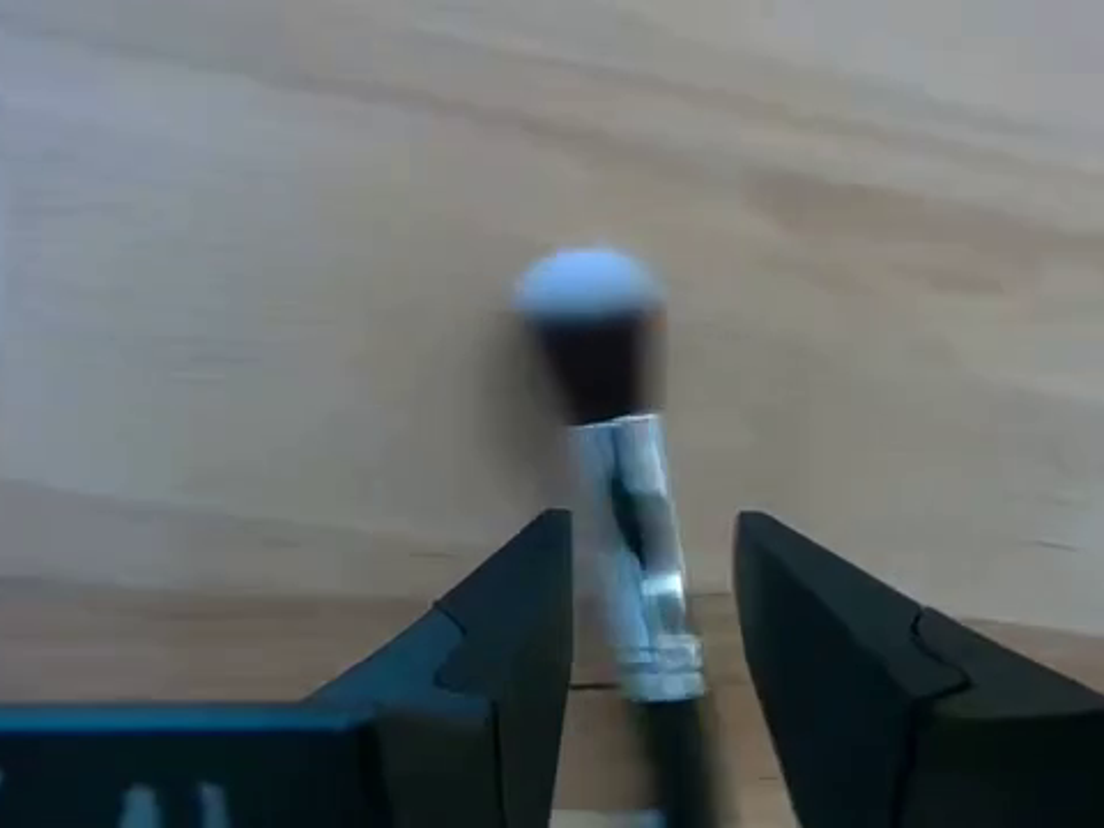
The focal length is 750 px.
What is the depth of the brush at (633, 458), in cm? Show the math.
True size ≈ 7.9 cm
Edge pixels: (576, 249), (703, 713)
Size in the image = sqrt((703 - 576)^2 + (713 - 249)^2) = 481 px
Distance from the camera = focal length * true size / size in the image = 750 * 7.9 / 481 = 12.3 cm
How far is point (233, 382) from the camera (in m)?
0.109
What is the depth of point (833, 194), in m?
0.119
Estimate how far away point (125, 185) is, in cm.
10.2
